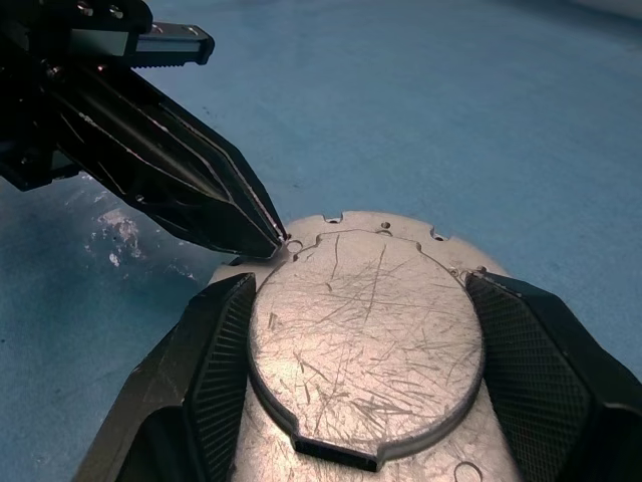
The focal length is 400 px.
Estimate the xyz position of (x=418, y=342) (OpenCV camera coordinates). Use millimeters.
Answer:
(23, 23, 89)

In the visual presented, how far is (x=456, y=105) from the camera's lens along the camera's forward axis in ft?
0.865

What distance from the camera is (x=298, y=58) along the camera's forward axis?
0.310m

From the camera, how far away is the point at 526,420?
0.236ft

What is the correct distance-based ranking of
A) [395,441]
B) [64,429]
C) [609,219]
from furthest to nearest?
1. [609,219]
2. [64,429]
3. [395,441]

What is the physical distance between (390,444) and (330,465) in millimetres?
12

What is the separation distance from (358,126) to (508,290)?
176 mm

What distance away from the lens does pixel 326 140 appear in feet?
0.746

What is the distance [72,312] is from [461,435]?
0.137 metres

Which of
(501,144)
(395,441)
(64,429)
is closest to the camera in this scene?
(395,441)

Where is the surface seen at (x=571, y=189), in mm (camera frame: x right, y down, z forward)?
(131, -27, 201)

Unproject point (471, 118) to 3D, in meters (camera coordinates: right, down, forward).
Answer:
(0.099, -0.078, 0.251)

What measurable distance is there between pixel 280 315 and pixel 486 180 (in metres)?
0.154

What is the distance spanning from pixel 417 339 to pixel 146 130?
0.087 metres

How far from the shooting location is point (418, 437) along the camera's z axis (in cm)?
7.5

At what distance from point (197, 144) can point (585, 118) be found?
26.0cm

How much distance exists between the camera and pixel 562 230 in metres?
0.178

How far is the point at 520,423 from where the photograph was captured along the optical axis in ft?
0.242

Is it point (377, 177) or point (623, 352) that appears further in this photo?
point (377, 177)

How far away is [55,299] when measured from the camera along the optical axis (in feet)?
0.490

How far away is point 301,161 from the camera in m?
0.213

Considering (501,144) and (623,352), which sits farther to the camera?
(501,144)
